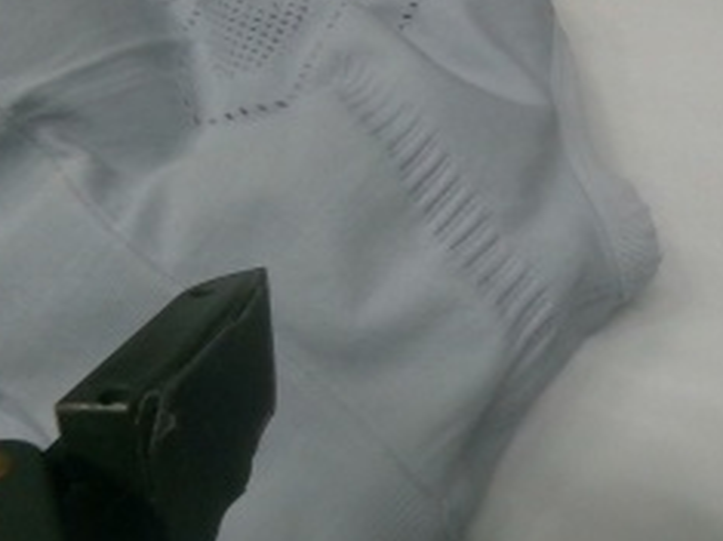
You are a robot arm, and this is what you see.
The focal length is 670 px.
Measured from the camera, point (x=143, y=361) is 72 millimetres away.
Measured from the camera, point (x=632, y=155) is 233 millimetres away.
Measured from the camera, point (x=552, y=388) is 179 millimetres away.
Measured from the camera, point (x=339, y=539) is 127 millimetres away.
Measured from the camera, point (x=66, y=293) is 193 millimetres away.
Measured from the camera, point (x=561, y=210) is 174 millimetres away.
